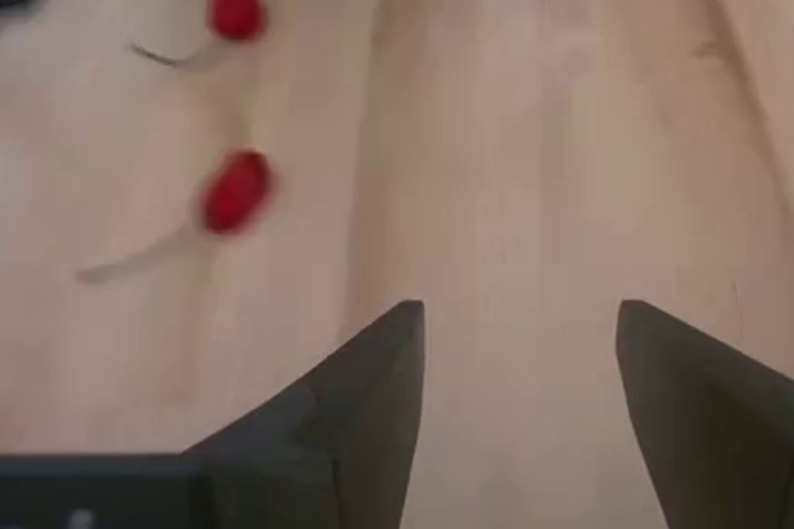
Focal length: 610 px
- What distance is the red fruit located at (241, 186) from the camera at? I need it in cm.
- Depth: 20.7 centimeters.
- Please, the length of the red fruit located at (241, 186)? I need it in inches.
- It measures roughly 1.2 inches.
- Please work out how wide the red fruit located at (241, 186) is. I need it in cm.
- Something like 1.8 centimeters.
